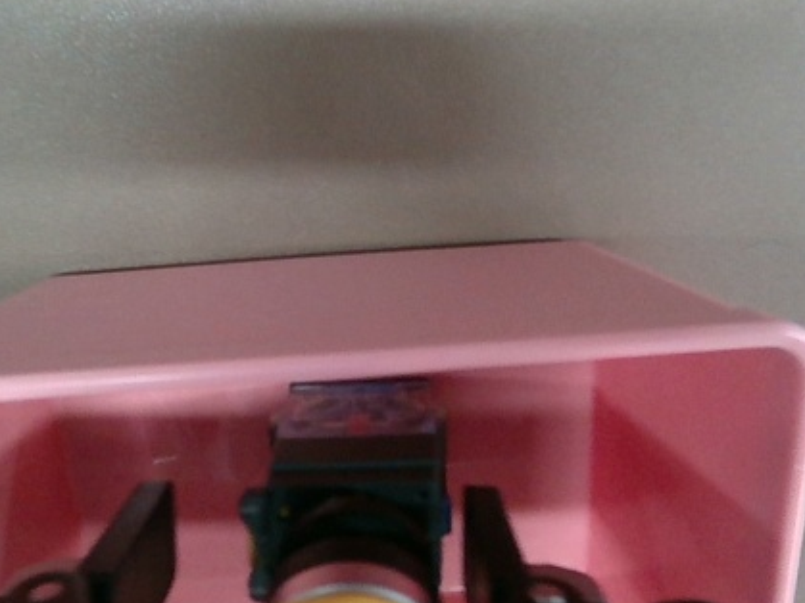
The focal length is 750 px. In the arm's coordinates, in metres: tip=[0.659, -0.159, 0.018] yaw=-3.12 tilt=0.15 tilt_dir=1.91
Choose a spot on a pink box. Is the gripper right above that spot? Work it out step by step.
Pink box: at (638, 411)
Where the gripper would land: (323, 469)
Offset right in the image ≈ 0.069 m
Offset up in the image ≈ 0.025 m
Image right, in the arm's axes = (cos(yaw), sin(yaw)) = (cos(-3.12), sin(-3.12)) = (-1.000, -0.022)
Image up, in the arm's axes = (-sin(yaw), cos(yaw)) = (0.022, -1.000)
Move = offset right * image right + offset up * image up = 0.069 * (-1.000, -0.022) + 0.025 * (0.022, -1.000) = (-0.068, -0.027) m
Goal = tip + move = (0.659, -0.159) + (-0.068, -0.027) = (0.591, -0.186) m
Distance to move = sqrt((-0.068)^2 + (-0.027)^2) = 0.073 m
Lined up (within 0.02 m)? 0.073 >= 0.02, so no
